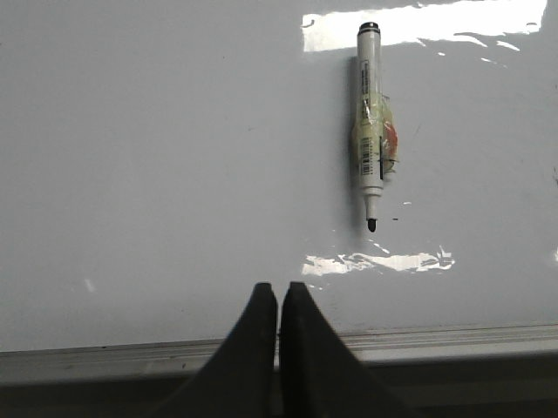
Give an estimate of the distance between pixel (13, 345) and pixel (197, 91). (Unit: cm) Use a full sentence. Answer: Pixel (13, 345) and pixel (197, 91) are 19.1 cm apart.
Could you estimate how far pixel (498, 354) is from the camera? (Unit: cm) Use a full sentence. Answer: Pixel (498, 354) lies at roughly 25.3 cm from the camera.
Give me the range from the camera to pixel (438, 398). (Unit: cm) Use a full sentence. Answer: Pixel (438, 398) sits 27.7 cm from the camera.
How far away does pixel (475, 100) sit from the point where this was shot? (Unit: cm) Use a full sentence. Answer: The depth of pixel (475, 100) is 29.3 cm.
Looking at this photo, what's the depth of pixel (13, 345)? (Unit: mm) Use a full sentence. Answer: The estimated depth of pixel (13, 345) from the camera is 255 mm.
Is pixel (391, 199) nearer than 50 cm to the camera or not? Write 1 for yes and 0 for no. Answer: 1
